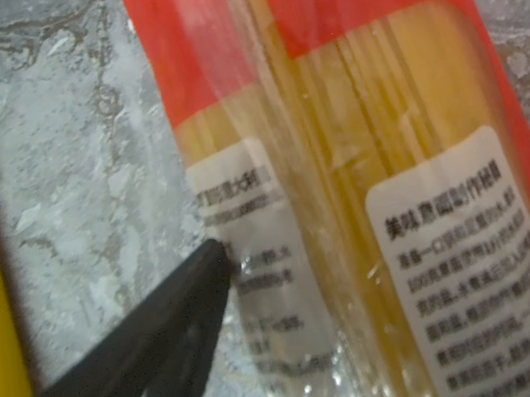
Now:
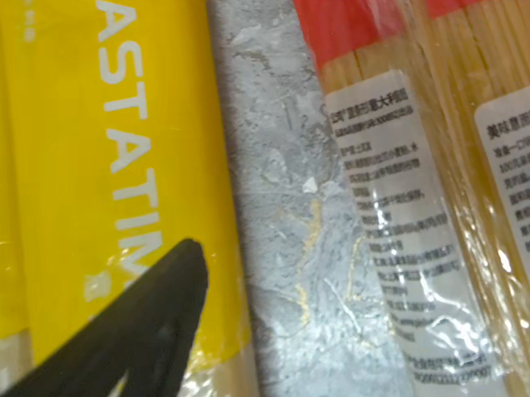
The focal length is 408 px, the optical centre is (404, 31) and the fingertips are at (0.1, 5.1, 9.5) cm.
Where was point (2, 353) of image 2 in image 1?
out of view
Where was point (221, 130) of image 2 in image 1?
[13, 342]
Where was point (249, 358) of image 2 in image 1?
out of view
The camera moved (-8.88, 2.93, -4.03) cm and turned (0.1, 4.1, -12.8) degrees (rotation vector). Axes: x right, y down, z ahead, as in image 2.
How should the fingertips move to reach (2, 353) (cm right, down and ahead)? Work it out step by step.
Same point in image 1: out of view, so can't triangulate
Depth ≈ 16.1 cm
Right of the camera ≈ -15.9 cm
Down from the camera ≈ 12.0 cm
From the fingertips = (right, down, depth) - fingertips = (-15.9, 12.0, 16.1) - (0.1, 5.1, 9.5) = (-16.0, 6.9, 6.6) cm
Would the fingertips close on that exact spot? no
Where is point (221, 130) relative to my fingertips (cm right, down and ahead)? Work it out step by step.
Same point in image 1: (13, 342)
Lens distortion: small
With the camera's turn undone = (13, 342) rotated by (-0.1, -4.1, 12.8) degrees = (-114, 263)
Shift in x = -114 - 221 = -335 px
Pixels from centre = -114 - 404 = -518 px
Depth = (focal length · move right - pixels from centre · move ahead) / shift = (408 · (-8.88) - (-518) · (-4.03)) / (-335) = (-3623.04 - 2087.54) / (-335) = -5710.58 / (-335) = 17.0 cm
Right of the camera ≈ -7.6 cm
Down from the camera ≈ 3.9 cm
From the fingertips = (right, down, depth) - fingertips = (-7.6, 3.9, 17.0) - (0.1, 5.1, 9.5) = (-7.7, -1.2, 7.5) cm
Would the fingertips close on that exact spot? no
